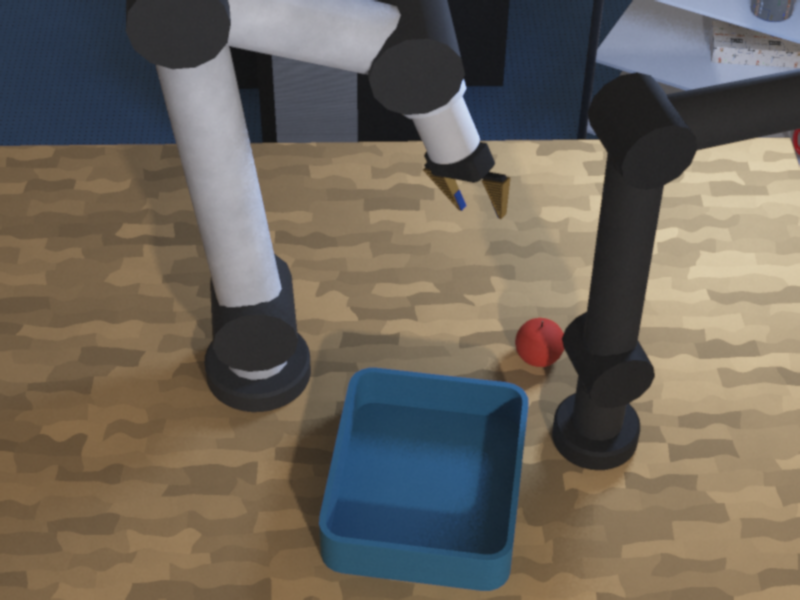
[request] i need the depth for the bin at pixel <425, 479>
Give it in cm. No need to be exact. Say it as you would aloud.
[reply] one hundred eighty-eight centimetres
[request] How much farther from the viewer is the point at <476, 101> than the point at <470, 161> in cm? No need to be exact. Say it as you would aloud.
[reply] one hundred eighty-four centimetres
[request] How much is the distance from the bin at pixel <425, 479> to the point at <495, 533> in cm? No need to be exact. Say it as you would aloud.
[reply] twelve centimetres
[request] Which is more close to camera, the point at <409, 473> or the point at <709, 79>?
[reply] the point at <409, 473>
[request] What's the distance to the point at <435, 514> from the camera position in cm? No need to be exact. Say it as you would aloud.
[reply] one hundred eighty-four centimetres
[request] distance from the point at <476, 101> to the point at <709, 79> in cm? No need to be exact. Say it as you would aloud.
[reply] eighty-seven centimetres
